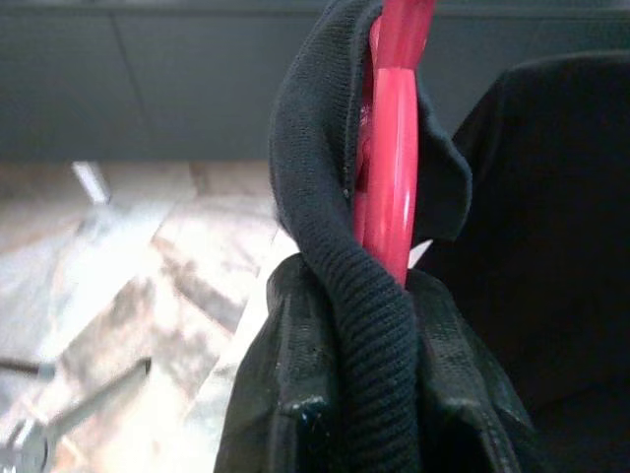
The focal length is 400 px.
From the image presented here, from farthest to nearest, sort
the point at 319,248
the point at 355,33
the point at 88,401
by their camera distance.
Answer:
the point at 88,401
the point at 355,33
the point at 319,248

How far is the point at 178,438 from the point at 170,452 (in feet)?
0.09

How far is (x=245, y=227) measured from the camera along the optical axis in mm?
1043

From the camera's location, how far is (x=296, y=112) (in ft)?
0.33

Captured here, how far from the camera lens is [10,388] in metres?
0.77

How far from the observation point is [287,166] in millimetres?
93

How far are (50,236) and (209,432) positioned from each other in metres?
0.66

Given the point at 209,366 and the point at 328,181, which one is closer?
the point at 328,181

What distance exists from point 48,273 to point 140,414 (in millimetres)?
438

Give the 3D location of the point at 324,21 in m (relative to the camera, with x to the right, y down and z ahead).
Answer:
(0.002, -0.058, 0.105)

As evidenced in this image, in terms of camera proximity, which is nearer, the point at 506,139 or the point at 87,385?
the point at 506,139

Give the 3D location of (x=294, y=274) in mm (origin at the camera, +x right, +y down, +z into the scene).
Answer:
(-4, 7, 75)

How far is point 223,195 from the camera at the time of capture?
111.5 centimetres

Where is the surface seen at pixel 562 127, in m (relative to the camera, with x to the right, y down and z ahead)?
(0.157, -0.070, 0.251)

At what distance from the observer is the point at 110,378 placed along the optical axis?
0.79 meters

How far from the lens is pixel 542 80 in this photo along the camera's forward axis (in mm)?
255

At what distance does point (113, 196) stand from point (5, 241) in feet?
0.90

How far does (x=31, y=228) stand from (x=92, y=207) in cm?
15.1

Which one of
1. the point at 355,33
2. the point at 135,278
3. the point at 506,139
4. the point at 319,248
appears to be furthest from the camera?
the point at 135,278

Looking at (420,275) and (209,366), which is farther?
(209,366)

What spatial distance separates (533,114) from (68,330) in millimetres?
943

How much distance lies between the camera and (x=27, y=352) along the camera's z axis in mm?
820

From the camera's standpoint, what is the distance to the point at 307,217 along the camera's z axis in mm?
78
